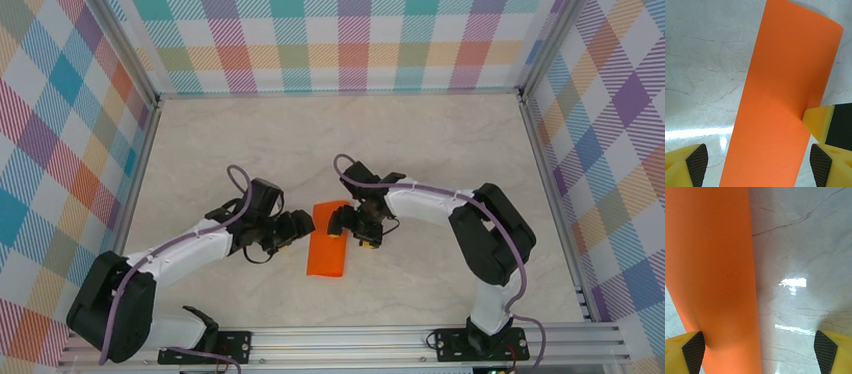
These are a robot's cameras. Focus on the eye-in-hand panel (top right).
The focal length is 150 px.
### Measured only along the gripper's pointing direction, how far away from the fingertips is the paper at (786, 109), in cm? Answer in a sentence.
The axial distance from the jaws to the paper at (786, 109) is 8.7 centimetres.

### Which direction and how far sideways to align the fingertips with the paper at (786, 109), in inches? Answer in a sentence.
The arm's lateral step to align the jaws with the paper at (786, 109) is 1.4 inches right.

